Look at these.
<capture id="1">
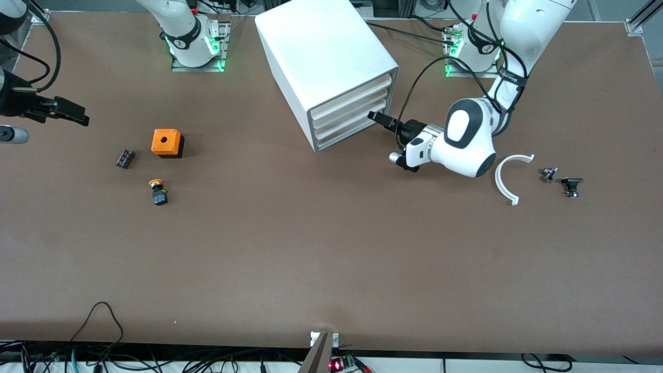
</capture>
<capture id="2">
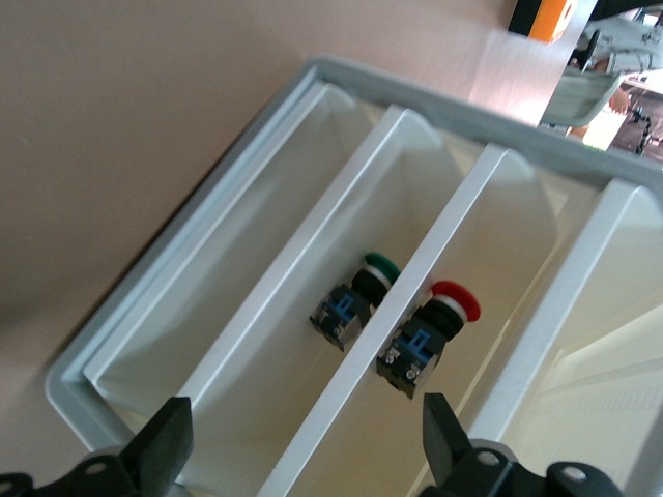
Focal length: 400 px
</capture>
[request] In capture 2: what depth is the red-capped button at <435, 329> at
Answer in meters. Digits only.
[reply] 0.266
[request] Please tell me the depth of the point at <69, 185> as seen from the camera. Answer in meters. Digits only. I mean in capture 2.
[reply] 0.203
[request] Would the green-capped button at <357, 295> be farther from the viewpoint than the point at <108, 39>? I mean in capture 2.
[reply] yes
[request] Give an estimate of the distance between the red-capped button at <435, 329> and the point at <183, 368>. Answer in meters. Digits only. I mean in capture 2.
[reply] 0.183
